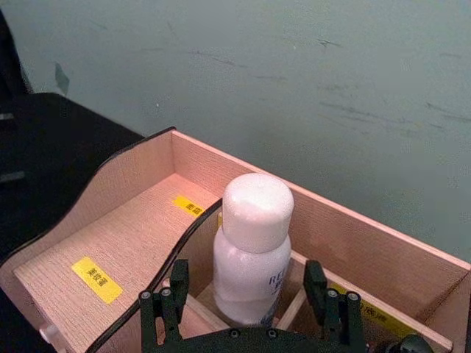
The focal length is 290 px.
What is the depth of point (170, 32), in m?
0.402
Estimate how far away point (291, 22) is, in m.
0.296
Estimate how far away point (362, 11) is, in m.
0.254
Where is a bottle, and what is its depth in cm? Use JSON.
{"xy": [252, 244], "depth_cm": 14.1}
